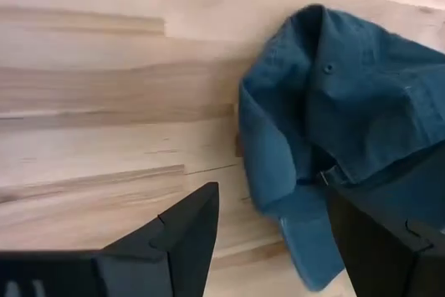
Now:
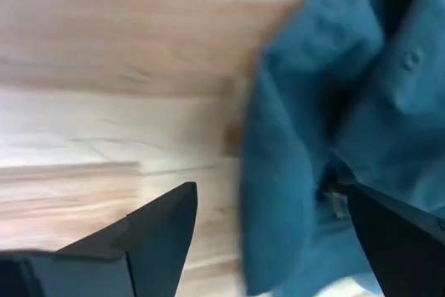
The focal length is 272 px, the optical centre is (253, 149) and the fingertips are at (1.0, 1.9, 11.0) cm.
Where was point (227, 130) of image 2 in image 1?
[235, 138]
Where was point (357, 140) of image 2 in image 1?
[317, 126]
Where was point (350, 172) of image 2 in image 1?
[326, 152]
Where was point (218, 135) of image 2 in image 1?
[231, 142]
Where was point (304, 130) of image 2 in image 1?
[284, 128]
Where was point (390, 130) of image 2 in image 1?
[333, 114]
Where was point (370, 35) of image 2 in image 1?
[300, 60]
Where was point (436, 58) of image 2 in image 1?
[344, 65]
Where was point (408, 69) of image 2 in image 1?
[328, 73]
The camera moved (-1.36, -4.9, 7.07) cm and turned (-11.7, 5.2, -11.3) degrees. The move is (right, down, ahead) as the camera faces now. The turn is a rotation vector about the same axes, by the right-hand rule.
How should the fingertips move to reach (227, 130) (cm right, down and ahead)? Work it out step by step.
Match in image 1: (235, 138)
Lens distortion: small
Without the rotation = (235, 138) rotated by (11.7, -5.2, 11.3) degrees = (217, 75)
Shift in y = 75 − 130 = -55 px
Pixels from centre = 75 − 149 = -74 px
Depth = (focal length × move down − pixels from centre × move ahead) ÷ shift = (272 × (-4.9) − (-74) × 7.07) ÷ (-55) = (-1332.8 − (-523.18)) ÷ (-55) = -809.62 ÷ (-55) = 14.7 cm
Right of the camera = (x − centre x) × depth ÷ focal length = (227 − 253) × 14.7 ÷ 272 = -1.4 cm
Down from the camera = (y − centre y) × depth ÷ focal length = (130 − 149) × 14.7 ÷ 272 = -1.0 cm
Offset = (right, down, depth) − fingertips = (-1.4, -1.0, 14.7) − (1.0, 1.9, 11.0) = (-2.4, -2.9, 3.7) cm
If I closed now, would that point be between the fingertips? no
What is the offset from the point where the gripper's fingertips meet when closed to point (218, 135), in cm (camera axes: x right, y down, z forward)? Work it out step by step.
Match in image 1: (231, 142)
Lens distortion: small
Without the rotation = (231, 142) rotated by (11.7, -5.2, 11.3) degrees = (212, 78)
Shift in y = 78 − 135 = -57 px
Pixels from centre = 78 − 149 = -71 px
Depth = (focal length × move down − pixels from centre × move ahead) ÷ shift = (272 × (-4.9) − (-71) × 7.07) ÷ (-57) = (-1332.8 − (-501.97)) ÷ (-57) = -830.83 ÷ (-57) = 14.6 cm
Right of the camera = (x − centre x) × depth ÷ focal length = (218 − 253) × 14.6 ÷ 272 = -1.9 cm
Down from the camera = (y − centre y) × depth ÷ focal length = (135 − 149) × 14.6 ÷ 272 = -0.8 cm
Offset = (right, down, depth) − fingertips = (-1.9, -0.8, 14.6) − (1.0, 1.9, 11.0) = (-2.9, -2.7, 3.6) cm
If I closed now, would that point be between the fingertips? no
